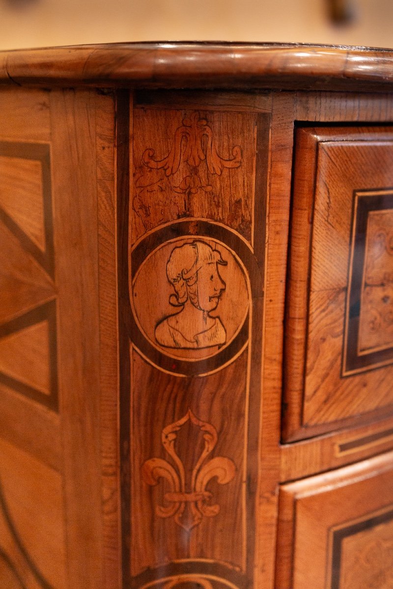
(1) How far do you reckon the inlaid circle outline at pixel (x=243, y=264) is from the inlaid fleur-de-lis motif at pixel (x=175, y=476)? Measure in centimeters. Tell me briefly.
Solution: Looks like 14.7 centimetres.
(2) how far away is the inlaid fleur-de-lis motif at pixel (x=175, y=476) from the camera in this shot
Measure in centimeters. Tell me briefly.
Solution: Close to 55.3 centimetres.
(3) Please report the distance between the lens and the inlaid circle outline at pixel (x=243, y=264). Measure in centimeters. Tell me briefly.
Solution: Depth: 52.7 centimetres.
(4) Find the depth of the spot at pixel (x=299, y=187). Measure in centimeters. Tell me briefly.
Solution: 52.4 centimetres from the camera.
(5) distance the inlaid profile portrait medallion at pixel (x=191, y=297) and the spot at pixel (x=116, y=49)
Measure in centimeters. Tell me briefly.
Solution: Somewhere around 15.5 centimetres.
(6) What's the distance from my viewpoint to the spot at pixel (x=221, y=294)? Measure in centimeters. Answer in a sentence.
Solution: It's roughly 52.9 centimetres from the lens.
